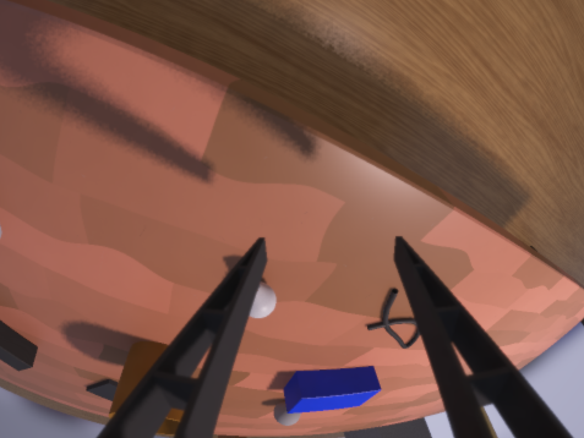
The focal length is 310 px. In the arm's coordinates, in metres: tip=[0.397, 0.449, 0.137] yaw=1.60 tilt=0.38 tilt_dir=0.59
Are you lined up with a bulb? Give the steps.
Bulb: pixel (263, 301)
Spot straight below the gripper: (312, 190)
Gap right in the image ≈ -0.039 m
Gap up in the image ≈ -0.068 m
Image right, in the arm's axes = (cos(yaw), sin(yaw)) = (cos(1.60), sin(1.60)) = (-0.029, 1.000)
Image up, in the arm's axes = (-sin(yaw), cos(yaw)) = (-1.000, -0.029)
Move = gap right × image right + gap up × image up = -0.039 × (-0.029, 1.000) + (-0.068) × (-1.000, -0.029) = (0.069, -0.037) m
Goal = tip + move = (0.397, 0.449) + (0.069, -0.037) = (0.466, 0.412) m
Distance to move = √(0.069² + (-0.037)²) = 0.078 m
Lined up (within 0.02 m)? 0.078 ≥ 0.02, so no
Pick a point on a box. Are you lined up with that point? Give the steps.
Box: pixel (329, 389)
Spot straight below the gripper: (312, 190)
Gap right in the image ≈ 0.001 m
Gap up in the image ≈ -0.262 m
Image right, in the arm's axes = (cos(yaw), sin(yaw)) = (cos(1.60), sin(1.60)) = (-0.029, 1.000)
Image up, in the arm's axes = (-sin(yaw), cos(yaw)) = (-1.000, -0.029)
Move = gap right × image right + gap up × image up = 0.001 × (-0.029, 1.000) + (-0.262) × (-1.000, -0.029) = (0.262, 0.009) m
Goal = tip + move = (0.397, 0.449) + (0.262, 0.009) = (0.659, 0.458) m
Distance to move = √(0.262² + 0.009²) = 0.262 m
Lined up (within 0.02 m)? 0.262 ≥ 0.02, so no
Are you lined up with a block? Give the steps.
Block: pixel (20, 341)
Spot straight below the gripper: (312, 190)
Gap right in the image ≈ -0.353 m
Gap up in the image ≈ -0.143 m
Image right, in the arm's axes = (cos(yaw), sin(yaw)) = (cos(1.60), sin(1.60)) = (-0.029, 1.000)
Image up, in the arm's axes = (-sin(yaw), cos(yaw)) = (-1.000, -0.029)
Move = gap right × image right + gap up × image up = -0.353 × (-0.029, 1.000) + (-0.143) × (-1.000, -0.029) = (0.153, -0.349) m
Goal = tip + move = (0.397, 0.449) + (0.153, -0.349) = (0.550, 0.100) m
Distance to move = √(0.153² + (-0.349)²) = 0.381 m
Lined up (within 0.02 m)? 0.381 ≥ 0.02, so no
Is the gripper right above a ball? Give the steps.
Ball: pixel (284, 416)
Spot straight below the gripper: (312, 190)
Gap right in the image ≈ -0.064 m
Gap up in the image ≈ -0.354 m
Image right, in the arm's axes = (cos(yaw), sin(yaw)) = (cos(1.60), sin(1.60)) = (-0.029, 1.000)
Image up, in the arm's axes = (-sin(yaw), cos(yaw)) = (-1.000, -0.029)
Move = gap right × image right + gap up × image up = -0.064 × (-0.029, 1.000) + (-0.354) × (-1.000, -0.029) = (0.356, -0.054) m
Goal = tip + move = (0.397, 0.449) + (0.356, -0.054) = (0.753, 0.395) m
Distance to move = √(0.356² + (-0.054)²) = 0.360 m
Lined up (within 0.02 m)? 0.360 ≥ 0.02, so no
